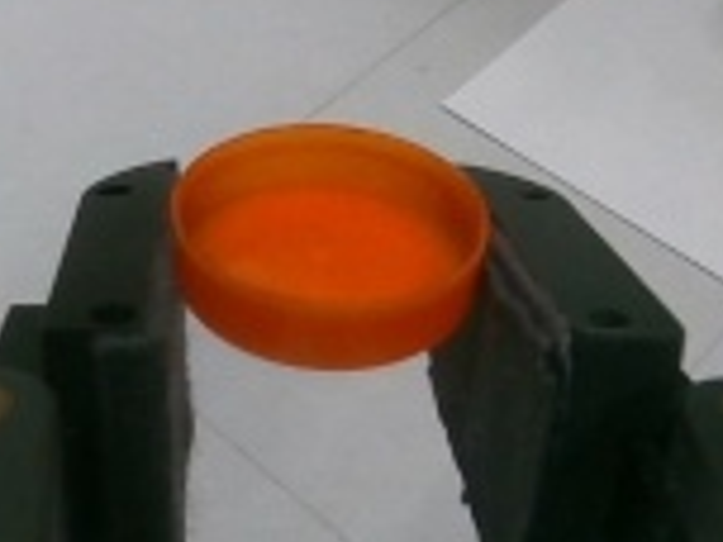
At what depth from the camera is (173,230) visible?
100 millimetres

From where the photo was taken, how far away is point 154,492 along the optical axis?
8.3cm

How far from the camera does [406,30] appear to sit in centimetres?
24.2

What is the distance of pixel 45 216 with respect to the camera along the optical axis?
0.662 feet

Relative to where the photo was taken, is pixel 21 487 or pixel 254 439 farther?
pixel 254 439

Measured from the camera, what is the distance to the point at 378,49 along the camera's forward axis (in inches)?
9.33

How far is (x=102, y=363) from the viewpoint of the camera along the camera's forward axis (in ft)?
0.261

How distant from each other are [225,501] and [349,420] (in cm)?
2.6

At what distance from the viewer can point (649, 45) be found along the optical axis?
0.796ft

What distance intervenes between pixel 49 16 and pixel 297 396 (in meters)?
0.116

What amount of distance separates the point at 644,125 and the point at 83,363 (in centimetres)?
17.1

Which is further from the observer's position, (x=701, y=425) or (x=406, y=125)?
(x=406, y=125)

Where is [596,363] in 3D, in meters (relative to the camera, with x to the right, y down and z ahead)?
(0.019, 0.008, 0.086)

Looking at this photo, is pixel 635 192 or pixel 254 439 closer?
pixel 254 439

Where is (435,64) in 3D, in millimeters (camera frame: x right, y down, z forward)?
(15, -45, 235)

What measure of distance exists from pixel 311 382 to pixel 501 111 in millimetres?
79

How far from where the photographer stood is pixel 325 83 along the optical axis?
0.230 metres
